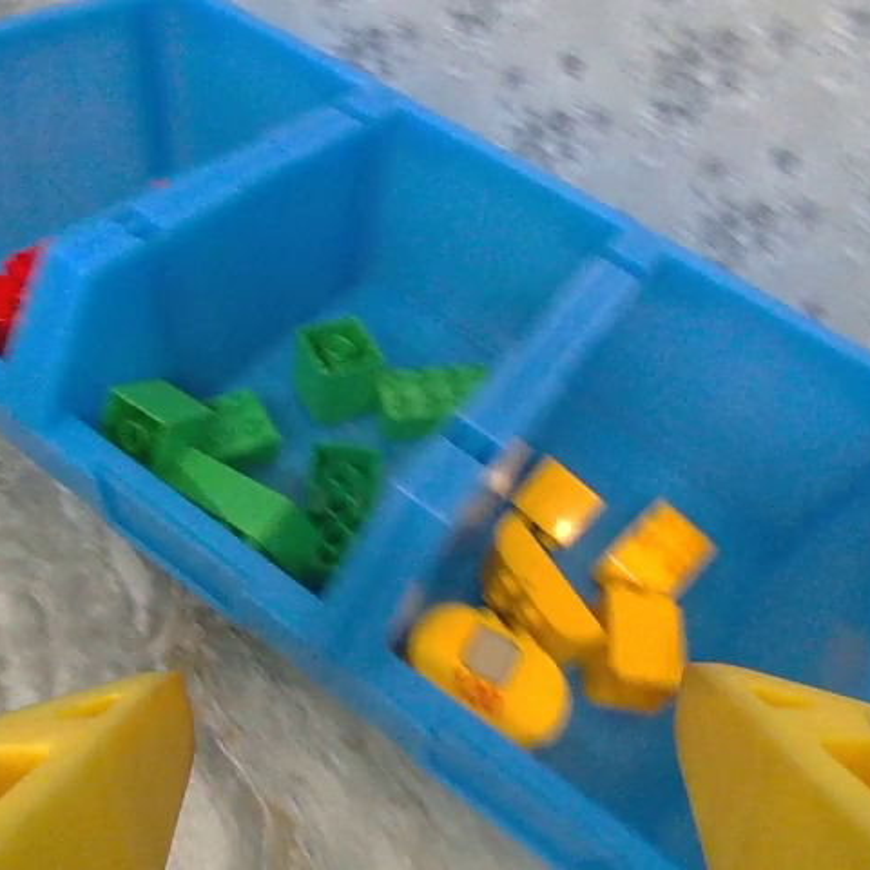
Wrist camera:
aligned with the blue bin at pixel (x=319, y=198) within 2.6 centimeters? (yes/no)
No.
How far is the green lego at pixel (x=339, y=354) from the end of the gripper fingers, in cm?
Approximately 26.7 centimeters.
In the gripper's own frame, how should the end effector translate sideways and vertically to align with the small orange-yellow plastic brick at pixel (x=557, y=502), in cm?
6.1 centimeters right / 10.0 centimeters down.
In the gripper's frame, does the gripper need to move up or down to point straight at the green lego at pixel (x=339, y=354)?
Down.
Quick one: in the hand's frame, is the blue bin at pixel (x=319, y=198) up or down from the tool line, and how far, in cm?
3.0 centimeters up.
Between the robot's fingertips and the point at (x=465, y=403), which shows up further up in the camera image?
The point at (x=465, y=403).
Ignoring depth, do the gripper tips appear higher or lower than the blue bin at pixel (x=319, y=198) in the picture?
Lower.
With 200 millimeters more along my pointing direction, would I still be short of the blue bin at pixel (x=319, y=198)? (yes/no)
Yes.
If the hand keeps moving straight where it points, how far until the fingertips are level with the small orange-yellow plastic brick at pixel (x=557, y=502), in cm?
Approximately 22.1 centimeters.
